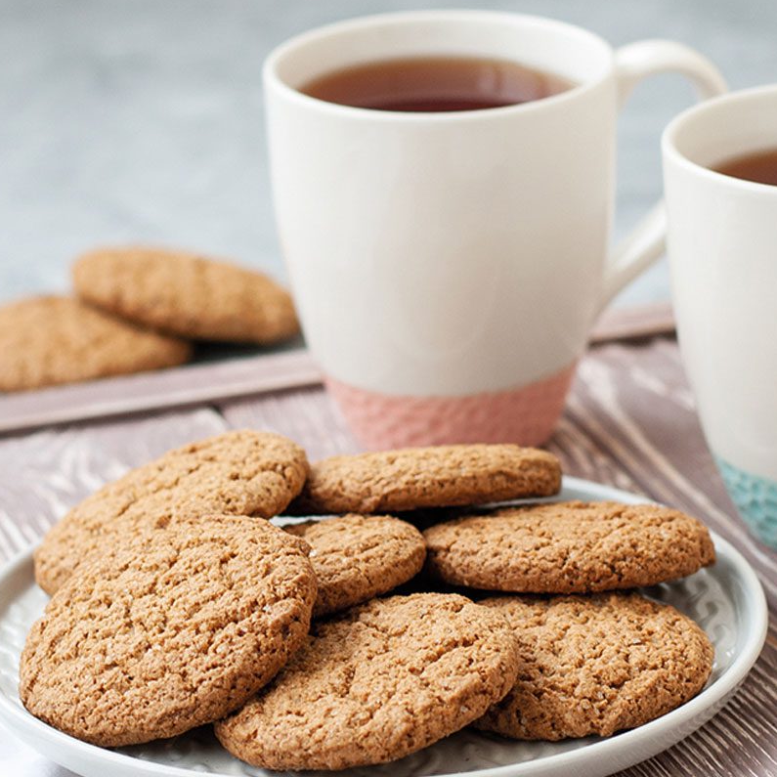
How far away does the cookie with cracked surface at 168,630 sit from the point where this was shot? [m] 0.46 m
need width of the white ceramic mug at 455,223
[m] 0.10 m
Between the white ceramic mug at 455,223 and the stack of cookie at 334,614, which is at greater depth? The white ceramic mug
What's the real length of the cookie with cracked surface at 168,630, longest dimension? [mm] 66 mm
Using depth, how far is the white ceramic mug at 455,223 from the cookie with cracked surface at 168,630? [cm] 15 cm
